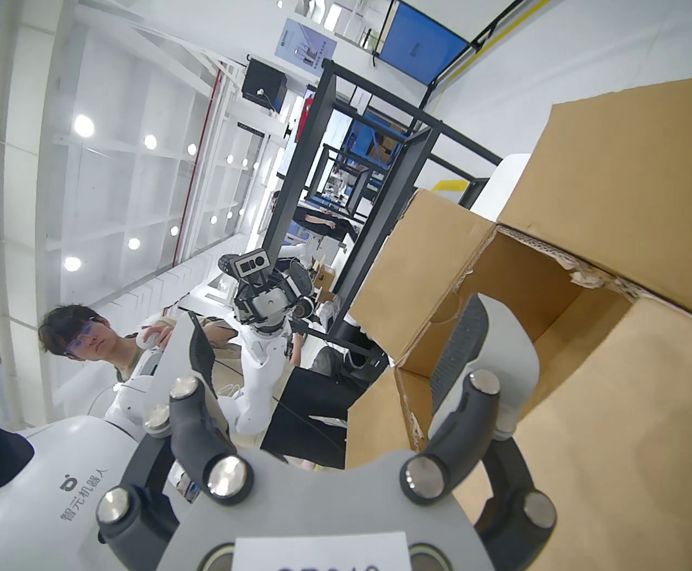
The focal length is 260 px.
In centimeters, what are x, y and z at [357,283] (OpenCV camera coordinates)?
(4.3, 0.4, 89.9)

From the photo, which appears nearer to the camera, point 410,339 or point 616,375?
point 616,375

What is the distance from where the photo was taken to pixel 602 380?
5.18 inches

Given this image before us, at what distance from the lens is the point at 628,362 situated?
123 mm

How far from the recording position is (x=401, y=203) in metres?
0.80

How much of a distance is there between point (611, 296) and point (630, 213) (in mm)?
193

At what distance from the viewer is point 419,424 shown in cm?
30.8

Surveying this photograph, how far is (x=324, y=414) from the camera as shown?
98.8cm

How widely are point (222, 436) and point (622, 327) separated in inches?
7.57

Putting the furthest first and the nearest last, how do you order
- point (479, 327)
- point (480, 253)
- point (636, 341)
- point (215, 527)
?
point (480, 253) > point (636, 341) > point (479, 327) > point (215, 527)

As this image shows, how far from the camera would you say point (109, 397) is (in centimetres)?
54.4

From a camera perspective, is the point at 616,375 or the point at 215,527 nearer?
the point at 215,527

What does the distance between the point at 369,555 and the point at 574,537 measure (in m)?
0.15

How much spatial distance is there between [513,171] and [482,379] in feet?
2.10

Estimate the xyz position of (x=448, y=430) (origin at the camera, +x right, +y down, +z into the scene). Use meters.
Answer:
(0.025, 0.035, 0.062)

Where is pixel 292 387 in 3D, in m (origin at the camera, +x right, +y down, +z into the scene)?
(-0.194, 0.390, 0.981)

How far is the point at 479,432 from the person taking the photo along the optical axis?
6.2 cm

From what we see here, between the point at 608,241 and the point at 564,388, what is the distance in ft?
0.32

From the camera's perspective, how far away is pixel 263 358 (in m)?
0.57

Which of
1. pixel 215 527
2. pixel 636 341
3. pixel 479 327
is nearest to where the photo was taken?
pixel 215 527

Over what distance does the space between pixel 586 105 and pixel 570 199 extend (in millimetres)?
85

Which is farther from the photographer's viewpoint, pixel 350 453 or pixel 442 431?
pixel 350 453

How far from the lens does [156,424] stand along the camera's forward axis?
73 millimetres
